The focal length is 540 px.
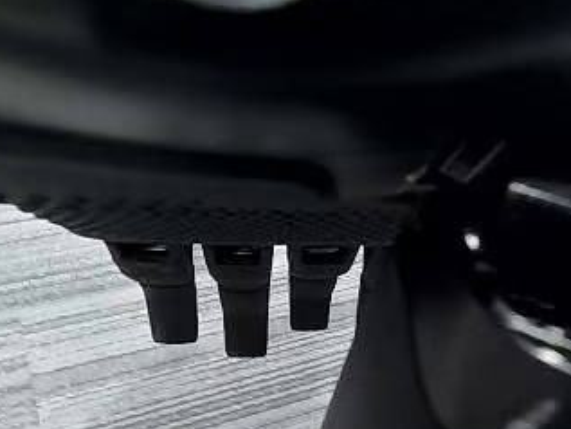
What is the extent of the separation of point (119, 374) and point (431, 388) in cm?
53.6

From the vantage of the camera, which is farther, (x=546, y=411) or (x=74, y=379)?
(x=74, y=379)

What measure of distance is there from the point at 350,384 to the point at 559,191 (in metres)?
0.035

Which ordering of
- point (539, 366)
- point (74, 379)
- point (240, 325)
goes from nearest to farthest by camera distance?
point (539, 366), point (240, 325), point (74, 379)

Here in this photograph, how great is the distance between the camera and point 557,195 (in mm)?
57

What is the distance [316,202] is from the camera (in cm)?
6.8

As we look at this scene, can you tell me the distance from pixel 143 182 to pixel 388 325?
34 millimetres

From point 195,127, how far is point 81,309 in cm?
55.2

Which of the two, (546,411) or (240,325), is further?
(240,325)

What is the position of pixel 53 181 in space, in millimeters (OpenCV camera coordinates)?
(-26, -3, 65)

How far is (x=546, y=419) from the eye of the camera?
0.051m

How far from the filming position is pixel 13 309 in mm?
560

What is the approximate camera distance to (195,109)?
0.190 feet

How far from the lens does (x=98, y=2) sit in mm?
52

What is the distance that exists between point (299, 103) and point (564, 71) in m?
0.026

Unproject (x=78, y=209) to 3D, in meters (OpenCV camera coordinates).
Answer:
(-0.027, 0.000, 0.073)

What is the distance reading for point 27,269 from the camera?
0.575 m

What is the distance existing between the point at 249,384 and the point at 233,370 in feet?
0.074

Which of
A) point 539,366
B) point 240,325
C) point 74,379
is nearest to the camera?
point 539,366

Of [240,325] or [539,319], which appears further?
[240,325]

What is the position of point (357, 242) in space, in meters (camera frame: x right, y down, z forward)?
(0.010, 0.004, 0.077)

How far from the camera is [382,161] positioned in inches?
2.45

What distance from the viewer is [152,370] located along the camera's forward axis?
0.546 metres
